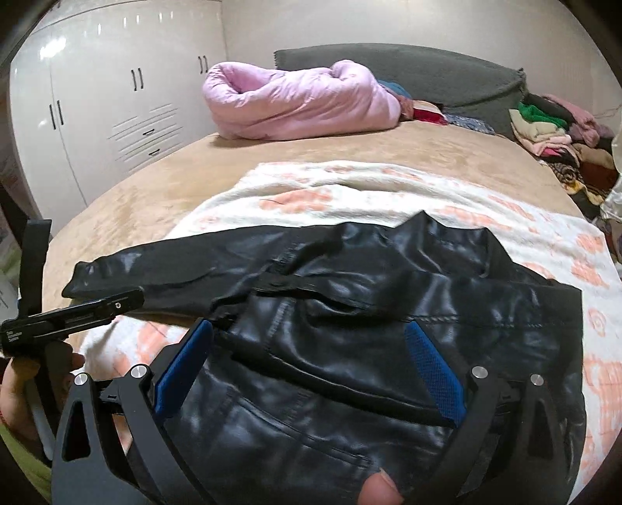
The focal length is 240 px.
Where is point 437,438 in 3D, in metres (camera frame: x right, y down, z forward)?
(0.107, 0.154, 0.133)

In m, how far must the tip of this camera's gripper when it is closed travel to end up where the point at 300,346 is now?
0.084

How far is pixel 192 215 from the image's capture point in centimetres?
45.5

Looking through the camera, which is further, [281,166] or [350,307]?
[281,166]

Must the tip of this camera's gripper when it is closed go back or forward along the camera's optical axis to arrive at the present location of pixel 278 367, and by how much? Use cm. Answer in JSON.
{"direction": "forward", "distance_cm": 6.9}

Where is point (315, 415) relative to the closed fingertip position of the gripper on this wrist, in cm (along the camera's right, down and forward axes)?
(0.3, 9.9, 3.8)

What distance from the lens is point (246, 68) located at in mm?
814

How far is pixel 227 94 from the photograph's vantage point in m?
0.752

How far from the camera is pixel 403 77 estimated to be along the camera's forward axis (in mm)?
1342

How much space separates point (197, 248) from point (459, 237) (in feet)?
1.332

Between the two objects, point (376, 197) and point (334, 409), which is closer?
point (334, 409)

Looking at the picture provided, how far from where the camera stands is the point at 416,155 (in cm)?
68.6

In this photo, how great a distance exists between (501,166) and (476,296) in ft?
2.596

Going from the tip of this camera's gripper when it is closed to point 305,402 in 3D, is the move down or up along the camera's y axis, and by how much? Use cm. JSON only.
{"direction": "down", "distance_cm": 9.2}

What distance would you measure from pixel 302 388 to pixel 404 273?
160mm

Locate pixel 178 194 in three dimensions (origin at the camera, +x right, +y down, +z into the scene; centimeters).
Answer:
(-36.7, -16.9, 57.9)

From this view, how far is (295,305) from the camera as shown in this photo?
23.2 centimetres

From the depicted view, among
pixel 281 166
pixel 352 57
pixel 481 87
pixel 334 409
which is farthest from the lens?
pixel 352 57

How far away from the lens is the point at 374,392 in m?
0.167

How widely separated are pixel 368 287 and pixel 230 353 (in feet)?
0.520

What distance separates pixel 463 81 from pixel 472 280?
1857mm

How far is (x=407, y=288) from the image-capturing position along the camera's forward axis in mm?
232

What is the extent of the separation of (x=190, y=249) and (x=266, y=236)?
12.2cm

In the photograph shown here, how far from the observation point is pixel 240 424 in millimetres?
156

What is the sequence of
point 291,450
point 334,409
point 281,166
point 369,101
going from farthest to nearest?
point 369,101 > point 281,166 > point 334,409 > point 291,450

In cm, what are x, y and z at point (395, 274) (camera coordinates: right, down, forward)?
(9.4, 2.2, 24.8)
